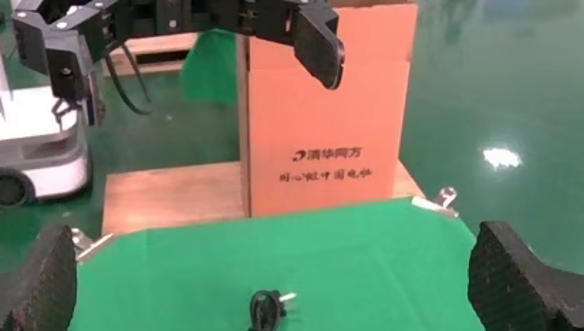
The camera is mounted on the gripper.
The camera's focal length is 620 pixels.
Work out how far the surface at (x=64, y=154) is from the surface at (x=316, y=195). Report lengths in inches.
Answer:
Approx. 41.8 in
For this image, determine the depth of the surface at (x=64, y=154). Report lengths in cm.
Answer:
Approx. 225.3 cm
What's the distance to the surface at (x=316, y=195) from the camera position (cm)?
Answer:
Approx. 172.6 cm
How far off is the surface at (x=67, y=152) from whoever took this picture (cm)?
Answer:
Approx. 225.6 cm
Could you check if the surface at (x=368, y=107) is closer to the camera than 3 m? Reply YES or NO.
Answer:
YES
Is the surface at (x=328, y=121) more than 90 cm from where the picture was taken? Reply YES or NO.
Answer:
YES
